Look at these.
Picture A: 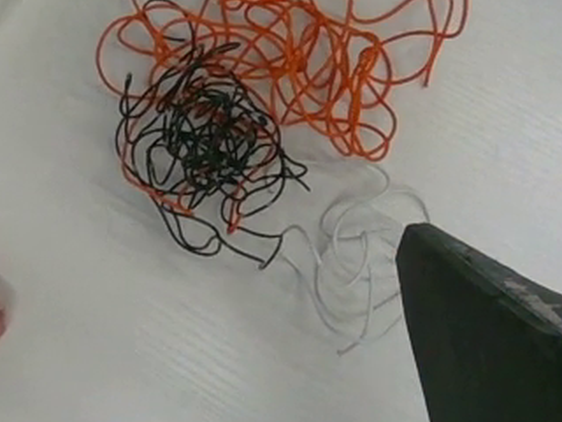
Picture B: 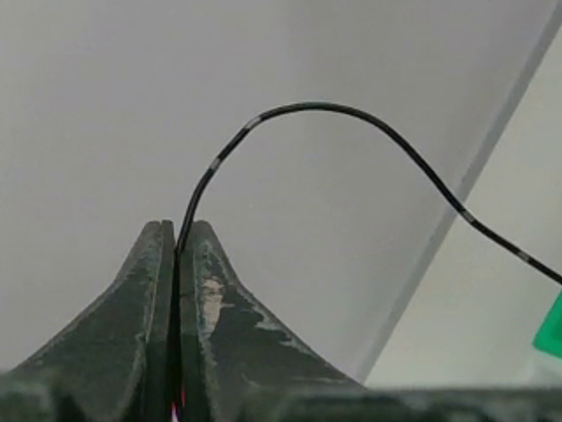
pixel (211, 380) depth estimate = 0.08 m
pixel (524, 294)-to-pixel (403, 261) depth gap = 0.11 m
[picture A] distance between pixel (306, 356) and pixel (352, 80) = 0.13 m
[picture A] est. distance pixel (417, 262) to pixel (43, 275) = 0.26 m
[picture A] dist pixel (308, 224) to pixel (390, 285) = 0.05 m
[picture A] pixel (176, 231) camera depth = 0.36 m
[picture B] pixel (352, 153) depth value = 0.77 m
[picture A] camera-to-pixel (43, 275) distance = 0.36 m
